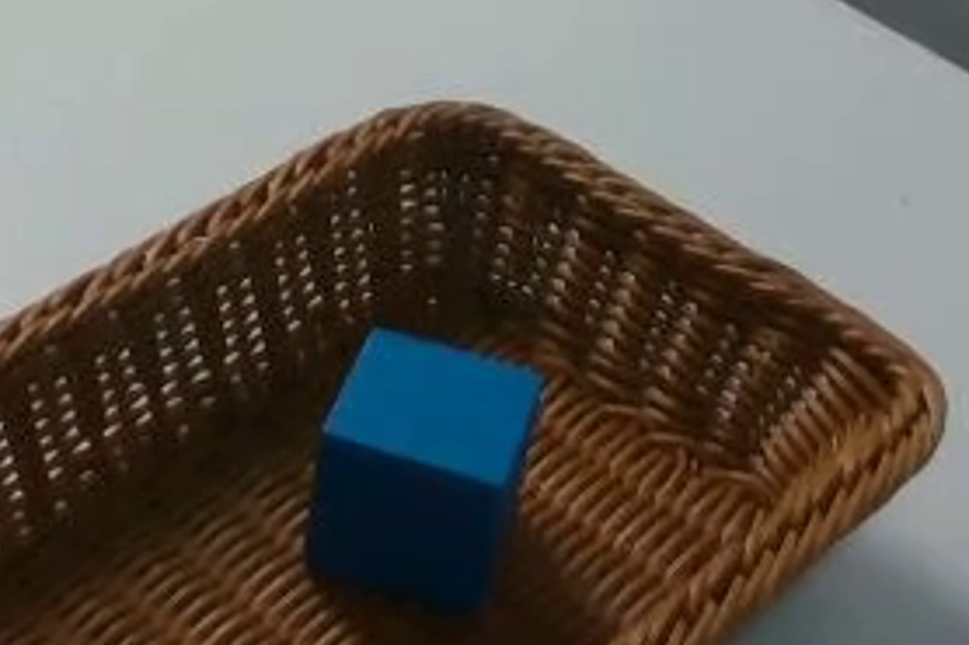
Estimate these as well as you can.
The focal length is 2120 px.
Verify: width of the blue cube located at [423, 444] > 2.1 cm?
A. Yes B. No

A

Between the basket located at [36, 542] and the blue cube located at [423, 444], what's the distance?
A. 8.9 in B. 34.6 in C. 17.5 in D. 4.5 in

D

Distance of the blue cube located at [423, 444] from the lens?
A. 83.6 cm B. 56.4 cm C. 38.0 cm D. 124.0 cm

B

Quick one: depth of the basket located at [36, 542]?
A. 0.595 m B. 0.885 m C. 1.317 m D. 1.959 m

A

